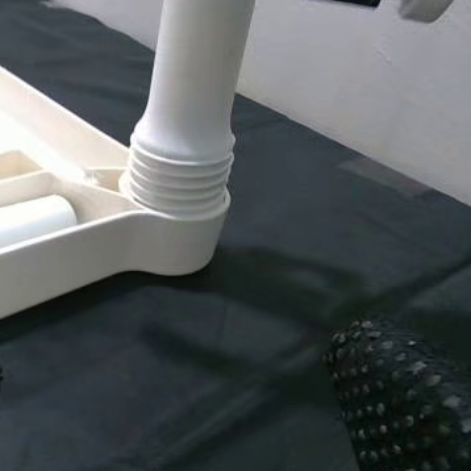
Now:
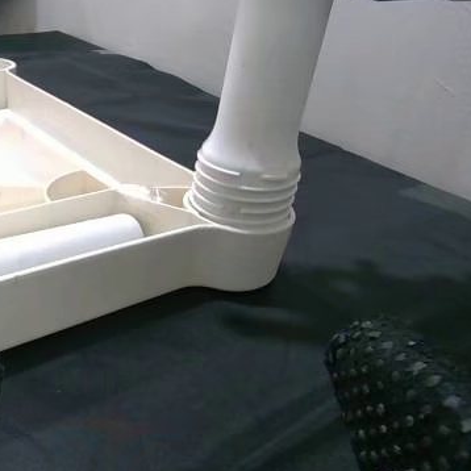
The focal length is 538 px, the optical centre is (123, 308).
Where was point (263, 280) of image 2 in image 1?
[199, 264]
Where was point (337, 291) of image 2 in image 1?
[271, 271]
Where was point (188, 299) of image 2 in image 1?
[125, 283]
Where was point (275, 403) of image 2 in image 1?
[204, 389]
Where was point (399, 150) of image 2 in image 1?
[341, 121]
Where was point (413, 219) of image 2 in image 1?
[351, 194]
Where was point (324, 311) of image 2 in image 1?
[257, 292]
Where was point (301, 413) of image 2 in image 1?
[229, 399]
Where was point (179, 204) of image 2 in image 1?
[115, 187]
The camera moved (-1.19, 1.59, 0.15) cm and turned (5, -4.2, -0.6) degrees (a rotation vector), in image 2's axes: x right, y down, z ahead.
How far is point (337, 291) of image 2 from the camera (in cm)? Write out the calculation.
Same point in image 1: (271, 271)
Lens distortion: small
Without the rotation = (271, 271) rotated by (-5, 4.2, 0.6) degrees = (314, 320)
Shift in y = 320 - 291 = 29 px
Pixels from centre = 320 - 308 = 12 px
Depth = (focal length · move down - pixels from centre · move ahead) / shift = (538 · 1.59 - 12 · 0.15) / 29 = (855.42 - 1.8) / 29 = 853.62 / 29 = 29.4 cm
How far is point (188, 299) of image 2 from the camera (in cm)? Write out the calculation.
Same point in image 1: (125, 283)
Lens distortion: small
Without the rotation = (125, 283) rotated by (-5, 4.2, 0.6) degrees = (165, 330)
Shift in y = 330 - 299 = 31 px
Pixels from centre = 330 - 308 = 22 px
Depth = (focal length · move down - pixels from centre · move ahead) / shift = (538 · 1.59 - 22 · 0.15) / 31 = (855.42 - 3.3) / 31 = 852.12 / 31 = 27.5 cm
